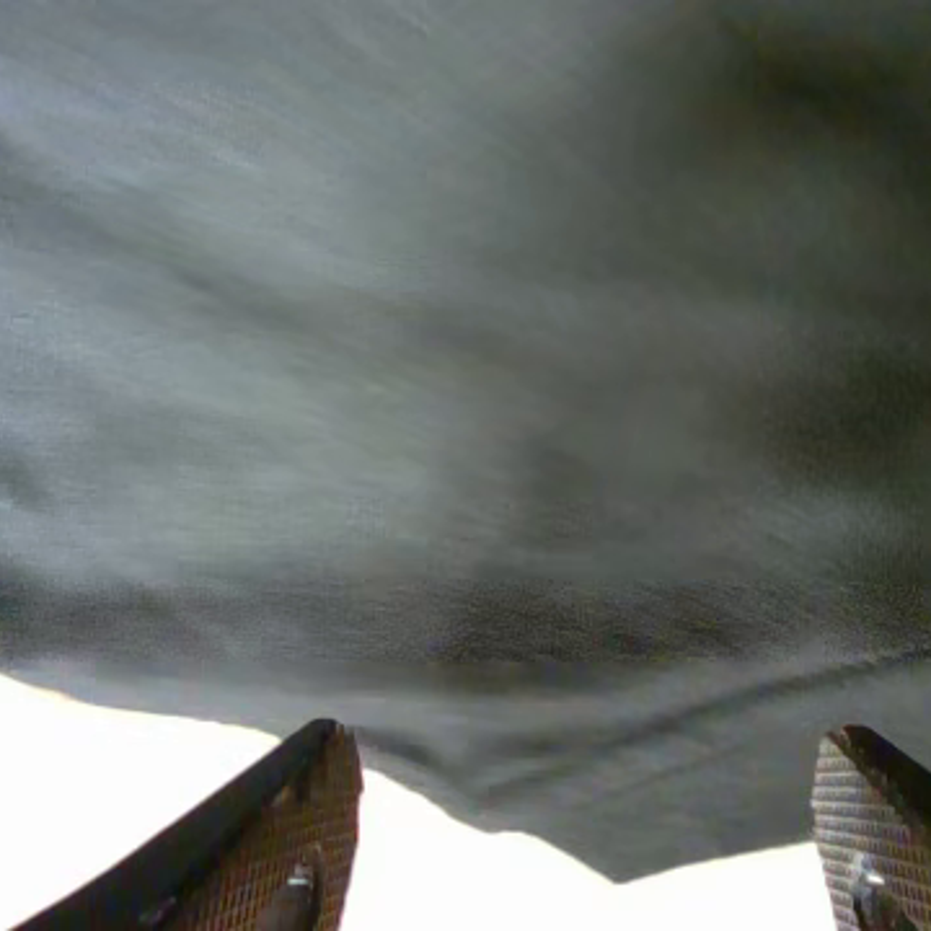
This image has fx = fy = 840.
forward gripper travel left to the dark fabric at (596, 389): 3 centimetres.
